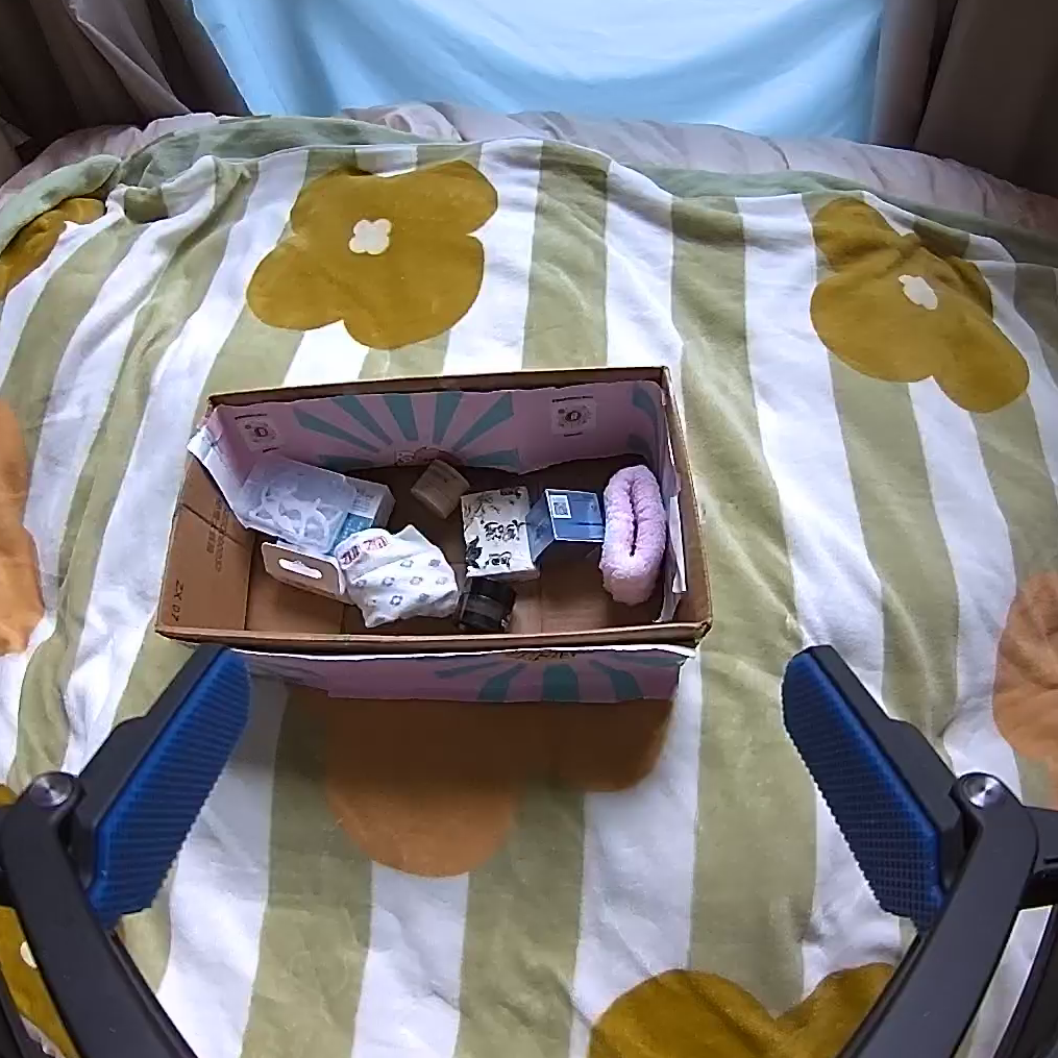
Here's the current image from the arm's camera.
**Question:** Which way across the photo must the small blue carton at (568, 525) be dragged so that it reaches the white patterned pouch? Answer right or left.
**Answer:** left

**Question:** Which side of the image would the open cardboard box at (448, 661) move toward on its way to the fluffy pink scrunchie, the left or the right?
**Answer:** right

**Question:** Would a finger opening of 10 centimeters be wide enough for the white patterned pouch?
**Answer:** Yes.

